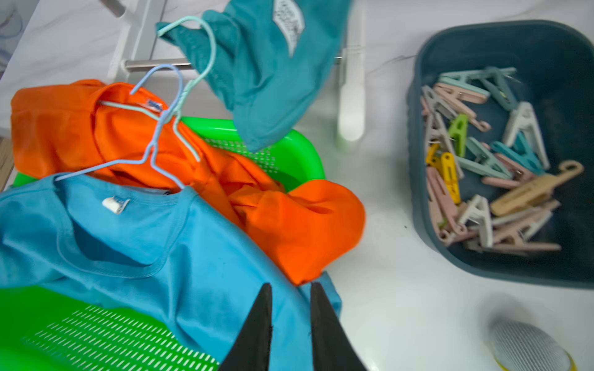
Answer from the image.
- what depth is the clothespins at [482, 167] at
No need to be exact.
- about 241 millimetres
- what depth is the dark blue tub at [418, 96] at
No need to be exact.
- about 223 millimetres
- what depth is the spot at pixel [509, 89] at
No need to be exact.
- about 259 millimetres
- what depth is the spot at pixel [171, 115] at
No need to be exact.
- about 215 millimetres
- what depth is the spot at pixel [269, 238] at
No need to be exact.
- about 181 millimetres
